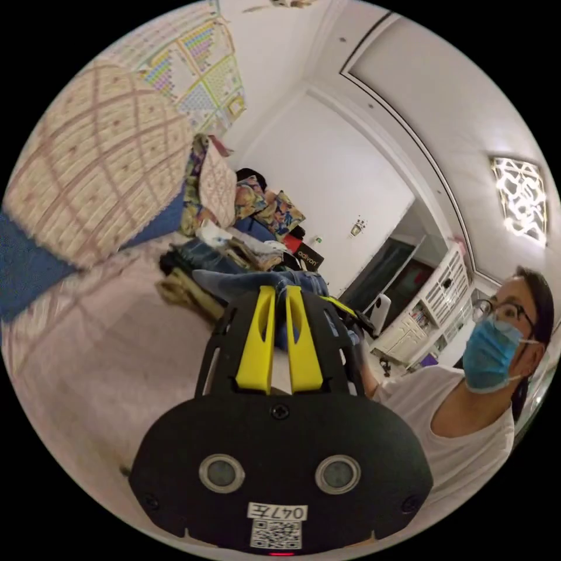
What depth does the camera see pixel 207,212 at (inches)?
Approx. 50.7 in.

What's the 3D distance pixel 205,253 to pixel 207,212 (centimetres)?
Approx. 66.8 cm.

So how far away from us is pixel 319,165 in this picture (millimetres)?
Approx. 2463 mm.

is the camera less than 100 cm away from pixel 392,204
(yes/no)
No.

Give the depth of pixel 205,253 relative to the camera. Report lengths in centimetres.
Approx. 86.1 cm.

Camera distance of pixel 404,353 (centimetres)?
Approx. 383.5 cm.

